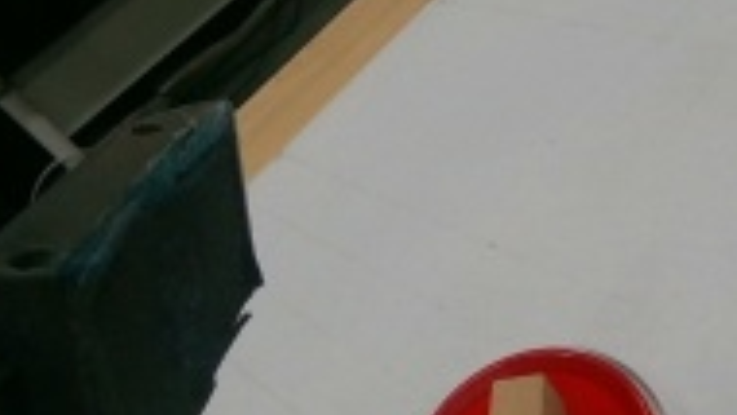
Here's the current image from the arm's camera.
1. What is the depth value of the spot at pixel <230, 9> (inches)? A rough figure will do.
73 inches
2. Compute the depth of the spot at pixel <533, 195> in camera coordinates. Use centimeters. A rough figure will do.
32 centimeters
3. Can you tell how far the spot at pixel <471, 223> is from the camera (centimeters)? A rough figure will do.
33 centimeters
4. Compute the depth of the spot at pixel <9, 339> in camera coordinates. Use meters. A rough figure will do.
0.08 meters
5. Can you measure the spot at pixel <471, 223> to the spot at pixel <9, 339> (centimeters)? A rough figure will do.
26 centimeters
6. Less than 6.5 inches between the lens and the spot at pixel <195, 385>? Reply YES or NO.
YES
